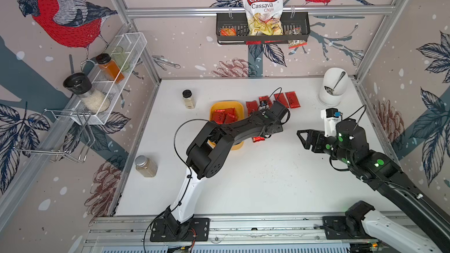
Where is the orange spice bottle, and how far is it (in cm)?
(110, 70), 74.6 cm
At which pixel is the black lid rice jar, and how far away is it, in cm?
(97, 102), 66.2 cm
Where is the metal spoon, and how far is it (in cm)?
(330, 91), 110.2 cm
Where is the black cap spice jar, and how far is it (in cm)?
(189, 100), 104.4 cm
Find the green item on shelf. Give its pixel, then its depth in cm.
(120, 57), 76.8 cm
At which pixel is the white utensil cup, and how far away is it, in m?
(334, 85), 1.054 m
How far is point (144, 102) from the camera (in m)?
1.143
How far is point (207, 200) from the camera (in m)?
0.813
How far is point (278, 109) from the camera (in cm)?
77.8
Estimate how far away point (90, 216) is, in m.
0.755
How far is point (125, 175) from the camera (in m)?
0.928
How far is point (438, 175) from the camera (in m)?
0.766
